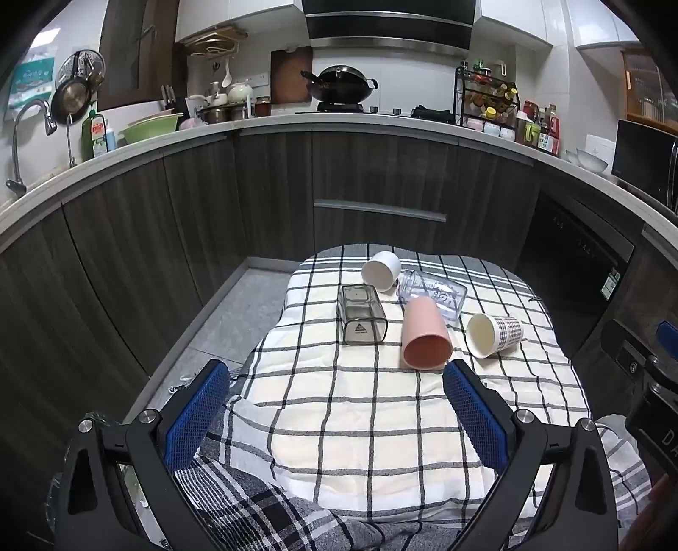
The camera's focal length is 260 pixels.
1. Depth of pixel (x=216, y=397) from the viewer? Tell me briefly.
The distance from the camera to pixel (x=216, y=397) is 92 mm.
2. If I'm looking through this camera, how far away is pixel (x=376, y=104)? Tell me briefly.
From the lens, pixel (x=376, y=104) is about 1247 mm away.
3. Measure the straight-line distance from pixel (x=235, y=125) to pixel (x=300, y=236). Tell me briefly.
The Euclidean distance from pixel (x=235, y=125) to pixel (x=300, y=236) measures 628 mm.
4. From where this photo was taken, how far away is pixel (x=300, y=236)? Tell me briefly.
Pixel (x=300, y=236) has a depth from the camera of 1244 mm.
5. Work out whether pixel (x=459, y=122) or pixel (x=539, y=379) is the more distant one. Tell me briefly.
Comparing pixel (x=459, y=122) with pixel (x=539, y=379), the object at greater depth is pixel (x=459, y=122).
